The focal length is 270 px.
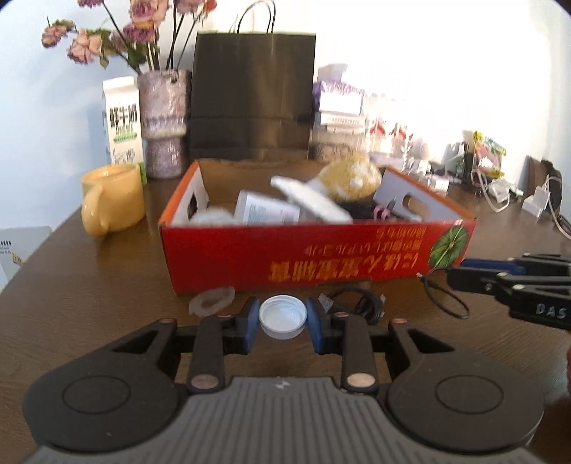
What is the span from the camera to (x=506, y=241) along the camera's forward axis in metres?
0.38

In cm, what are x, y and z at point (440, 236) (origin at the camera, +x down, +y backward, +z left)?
(-0.1, -24.3, -16.4)

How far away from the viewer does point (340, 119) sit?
1.627 ft

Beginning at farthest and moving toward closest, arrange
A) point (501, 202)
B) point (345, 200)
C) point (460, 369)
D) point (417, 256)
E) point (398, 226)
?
point (501, 202) → point (345, 200) → point (417, 256) → point (398, 226) → point (460, 369)

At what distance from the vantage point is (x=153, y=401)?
0.05m

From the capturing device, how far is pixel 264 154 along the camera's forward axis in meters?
0.55

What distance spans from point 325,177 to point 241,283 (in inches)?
7.20

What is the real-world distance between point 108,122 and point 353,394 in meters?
0.55

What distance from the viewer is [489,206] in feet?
1.80

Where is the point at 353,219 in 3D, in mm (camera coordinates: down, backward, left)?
(-23, -322, -86)

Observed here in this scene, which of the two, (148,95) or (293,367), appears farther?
(148,95)

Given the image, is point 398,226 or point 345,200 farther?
point 345,200

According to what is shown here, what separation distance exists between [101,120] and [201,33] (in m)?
0.35

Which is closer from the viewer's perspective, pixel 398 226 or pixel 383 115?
pixel 398 226

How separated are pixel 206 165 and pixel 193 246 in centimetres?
22.6

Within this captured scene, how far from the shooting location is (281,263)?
0.22 m

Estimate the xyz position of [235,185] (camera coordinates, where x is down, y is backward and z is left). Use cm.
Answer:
(-8.4, -41.1, 7.7)

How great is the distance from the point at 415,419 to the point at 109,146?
0.57 metres

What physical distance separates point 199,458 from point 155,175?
59.9 cm

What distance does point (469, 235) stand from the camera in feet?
0.83

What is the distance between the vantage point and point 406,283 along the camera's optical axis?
256mm

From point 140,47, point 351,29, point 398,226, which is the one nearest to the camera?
point 398,226

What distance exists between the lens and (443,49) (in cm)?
55.7
